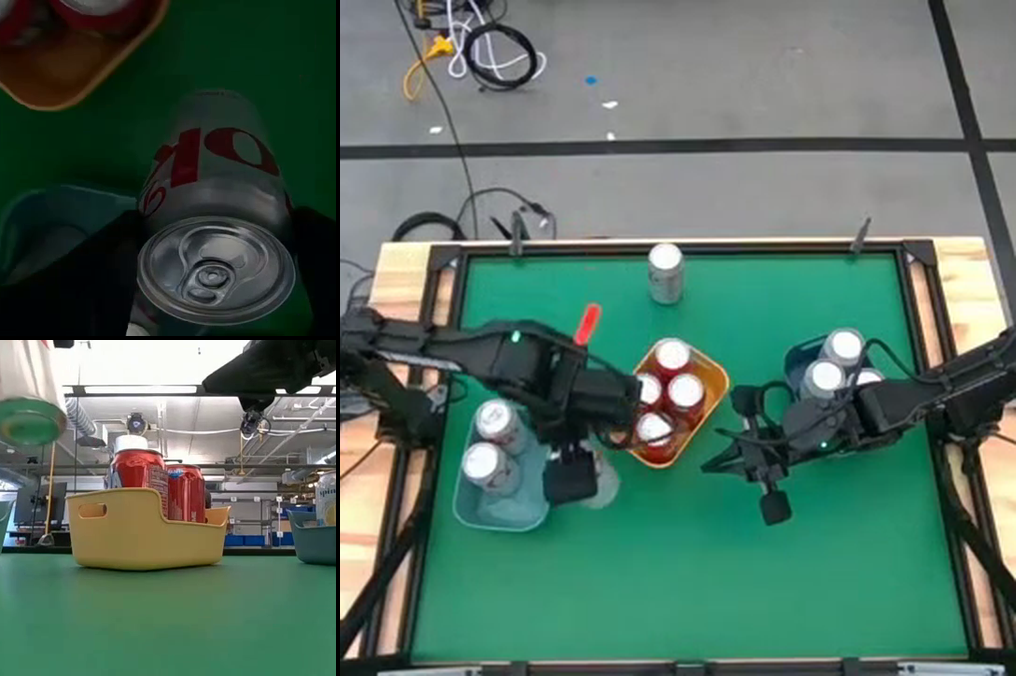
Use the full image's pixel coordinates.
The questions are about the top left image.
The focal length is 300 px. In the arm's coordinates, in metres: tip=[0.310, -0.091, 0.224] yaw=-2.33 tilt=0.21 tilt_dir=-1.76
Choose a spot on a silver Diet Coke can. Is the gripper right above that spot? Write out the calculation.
Silver Diet Coke can: pixel (213, 225)
Where the gripper would land: (210, 224)
Gap right in the image ≈ -0.003 m
Gap up in the image ≈ 0.006 m
Image right, in the arm's axes = (cos(yaw), sin(yaw)) = (cos(-2.33), sin(-2.33)) = (-0.688, -0.725)
Image up, in the arm's axes = (-sin(yaw), cos(yaw)) = (0.725, -0.688)
Move = gap right × image right + gap up × image up = -0.003 × (-0.688, -0.725) + 0.006 × (0.725, -0.688) = (0.006, -0.002) m
Goal = tip + move = (0.310, -0.091) + (0.006, -0.002) = (0.316, -0.093) m
Distance to move = √(0.006² + (-0.002)²) = 0.006 m
Lined up (within 0.02 m)? 0.006 < 0.02, so yes
